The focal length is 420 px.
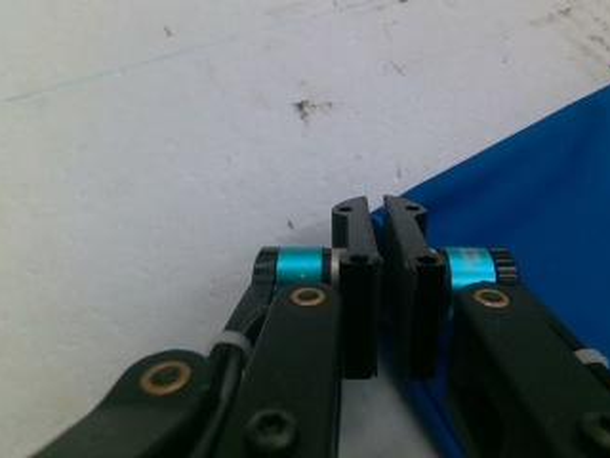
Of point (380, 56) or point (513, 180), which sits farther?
point (380, 56)

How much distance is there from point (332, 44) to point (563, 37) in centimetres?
10.2

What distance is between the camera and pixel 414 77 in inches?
5.89

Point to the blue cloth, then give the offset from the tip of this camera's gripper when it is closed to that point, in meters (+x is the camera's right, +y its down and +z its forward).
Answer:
(601, 191), offset (0.075, -0.014, 0.013)

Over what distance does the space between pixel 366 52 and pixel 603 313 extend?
0.116 m

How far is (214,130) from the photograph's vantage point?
0.435 ft

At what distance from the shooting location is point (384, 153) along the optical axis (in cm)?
13.2

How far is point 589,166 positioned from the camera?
0.129 meters

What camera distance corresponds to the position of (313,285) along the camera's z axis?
7.7cm

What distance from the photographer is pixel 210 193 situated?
12.2 centimetres

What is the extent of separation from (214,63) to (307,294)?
0.104m

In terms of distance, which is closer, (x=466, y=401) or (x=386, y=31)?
(x=466, y=401)

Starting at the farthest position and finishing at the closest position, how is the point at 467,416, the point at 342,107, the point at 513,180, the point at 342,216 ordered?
the point at 342,107 > the point at 513,180 > the point at 342,216 > the point at 467,416

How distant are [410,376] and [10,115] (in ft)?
0.444

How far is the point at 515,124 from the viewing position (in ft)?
0.461

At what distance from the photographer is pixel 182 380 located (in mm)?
60

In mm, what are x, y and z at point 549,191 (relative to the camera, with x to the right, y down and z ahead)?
(75, -11, 121)

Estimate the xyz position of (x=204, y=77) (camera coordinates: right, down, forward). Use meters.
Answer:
(-0.033, -0.051, 0.143)
